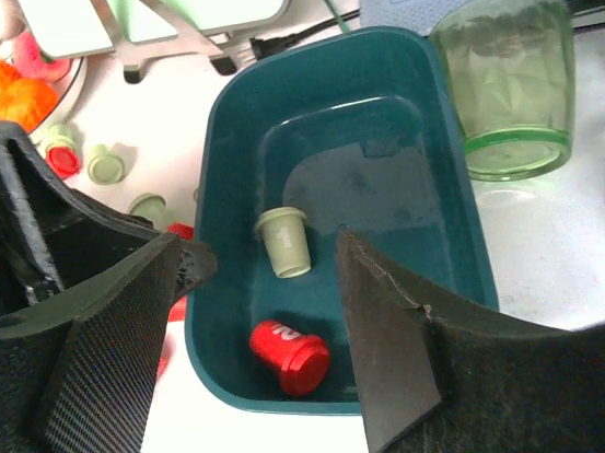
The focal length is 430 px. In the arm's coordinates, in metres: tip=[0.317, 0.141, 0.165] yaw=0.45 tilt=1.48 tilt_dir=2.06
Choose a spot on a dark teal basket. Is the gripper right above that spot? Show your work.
Dark teal basket: at (336, 129)
Where the gripper would land: (358, 348)
Gap right in the picture: about 0.007 m (measured in the arm's xy plane; from this camera angle, the point appears left of the landing spot)
Gap up in the picture: about 0.169 m
Picture right, in the arm's axes = (cos(yaw), sin(yaw)) = (cos(0.45), sin(0.45)) = (0.900, 0.435)
Picture up, in the arm's axes = (-sin(yaw), cos(yaw)) = (-0.435, 0.900)
Move = gap right * picture right + gap up * picture up = 0.007 * (0.900, 0.435) + 0.169 * (-0.435, 0.900) = (-0.067, 0.155) m
New position = tip + move = (0.317, 0.141) + (-0.067, 0.155) = (0.250, 0.296) m
Distance to move = sqrt((-0.067)^2 + 0.155^2) = 0.169 m
Lined up (within 0.02 m)? 0.169 >= 0.02, so no
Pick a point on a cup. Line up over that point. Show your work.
Cup: at (503, 45)
Where the gripper would land: (358, 348)
Gap right in the picture: about 0.123 m
Gap up in the picture: about 0.137 m
Picture right, in the arm's axes = (cos(yaw), sin(yaw)) = (cos(0.45), sin(0.45)) = (0.900, 0.435)
Picture up, in the arm's axes = (-sin(yaw), cos(yaw)) = (-0.435, 0.900)
Move = gap right * picture right + gap up * picture up = 0.123 * (0.900, 0.435) + 0.137 * (-0.435, 0.900) = (0.051, 0.177) m
New position = tip + move = (0.317, 0.141) + (0.051, 0.177) = (0.368, 0.318) m
Distance to move = sqrt(0.051^2 + 0.177^2) = 0.184 m
Lined up to begin with (within 0.02 m)? 0.184 >= 0.02, so no
